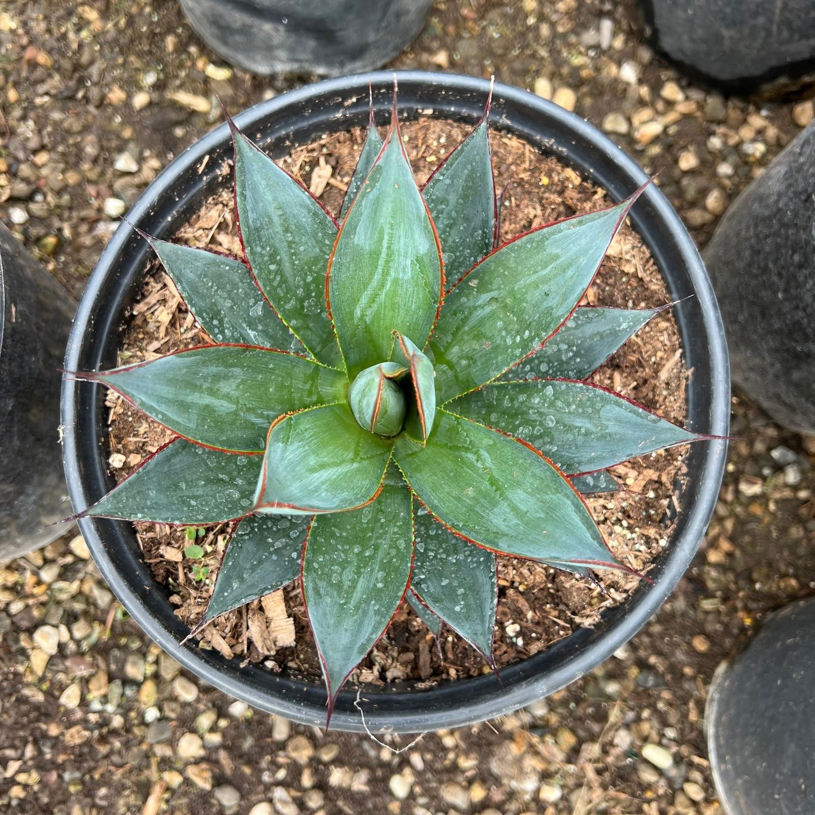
(1) what depth is the succulent rosette at (386,395) at
(in cm) Roughly is fine.
Solution: 31 cm
(2) How distant is the black plastic pot at (278,140) from the succulent rosette at (386,395) (cm)? Roughly is fine.
Solution: 15 cm
(3) Using depth, how far is the central leaf bud at (379,399) from the leaf with red margin at (384,263) (cm)? Roughly is fine.
Solution: 4 cm
(4) Please compute the straight-line distance between the surface at (215,107) and the surface at (308,422). (in cm) Roughly is fine.
Solution: 28 cm
(5) What's the distance from my viewpoint to the surface at (215,107) (cm)? Roughly is fine.
Solution: 54 cm
(6) Identify whichever of the central leaf bud at (379,399) and the black plastic pot at (278,140) lies farther from the camera.
Solution: the black plastic pot
(7) What distance separates the leaf with red margin at (384,263) from the camera (cm)? Roughly is fine.
Solution: 32 cm
